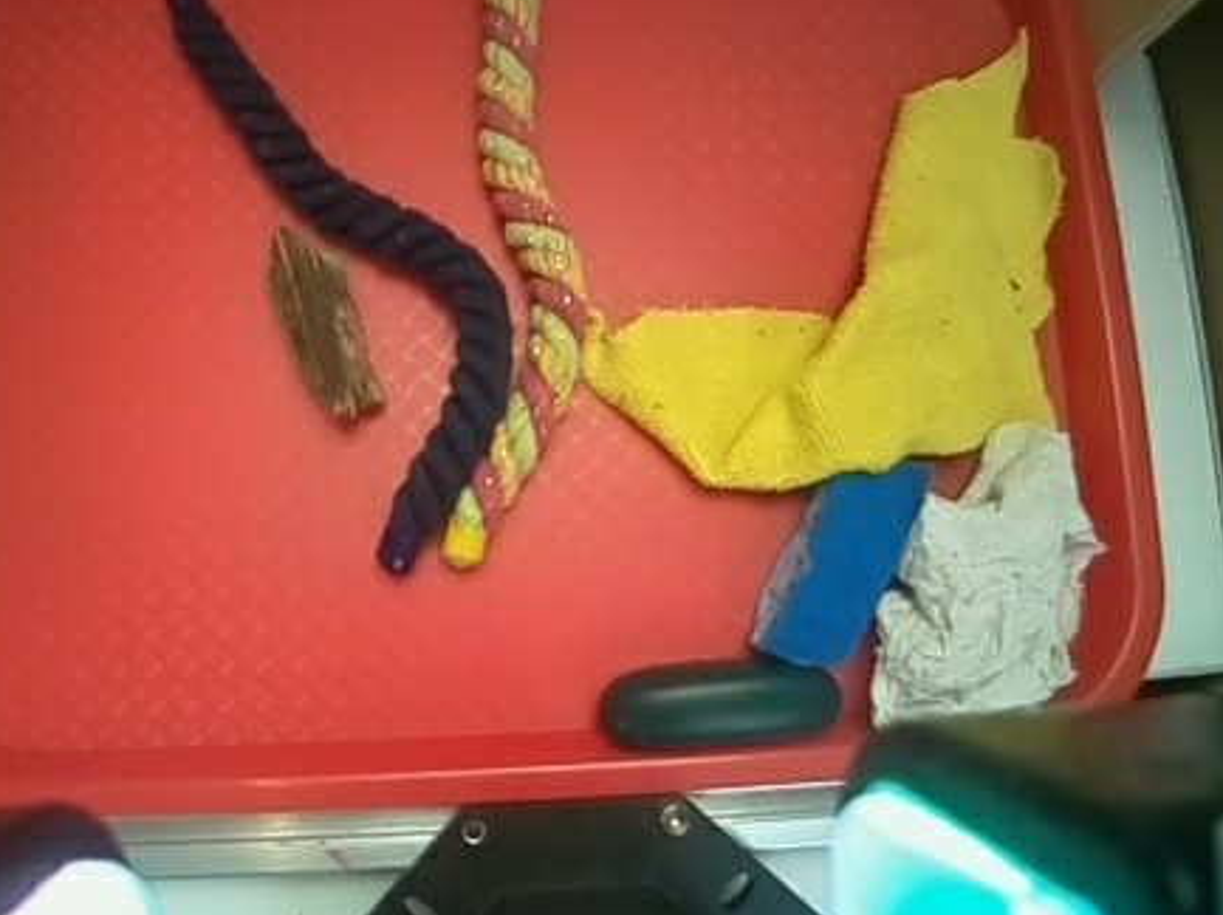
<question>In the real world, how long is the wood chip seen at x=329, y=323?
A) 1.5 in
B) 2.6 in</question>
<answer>B) 2.6 in</answer>
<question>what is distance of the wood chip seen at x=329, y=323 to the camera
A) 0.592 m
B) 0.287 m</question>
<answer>B) 0.287 m</answer>
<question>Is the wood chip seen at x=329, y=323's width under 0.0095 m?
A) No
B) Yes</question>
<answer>A) No</answer>
